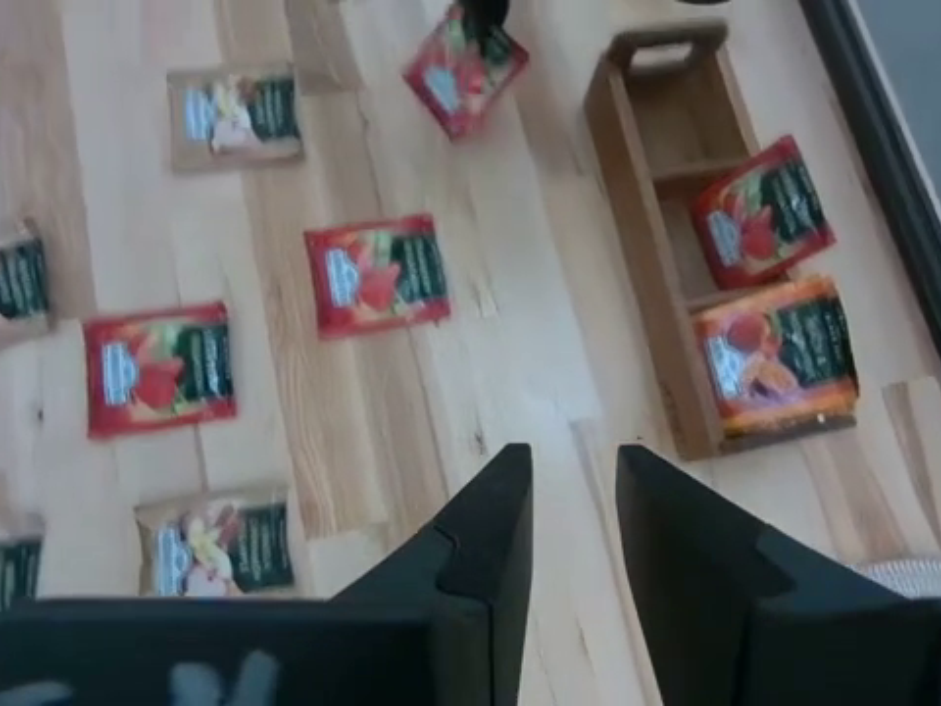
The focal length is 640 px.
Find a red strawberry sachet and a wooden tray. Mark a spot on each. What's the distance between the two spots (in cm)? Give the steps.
Red strawberry sachet: at (155, 352), depth ≈ 34.3 cm
Wooden tray: at (665, 120), depth ≈ 41.6 cm
Gap across the image ≈ 33.0 cm
Depth gap = 41.6 - 34.3 = 7.3 cm
Distance = sqrt(gap across the image^2 + depth gap^2) = sqrt(33.0^2 + 7.3^2) = 33.8 cm
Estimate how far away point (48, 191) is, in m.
0.36
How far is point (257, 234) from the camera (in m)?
0.37
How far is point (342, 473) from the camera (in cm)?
34.4
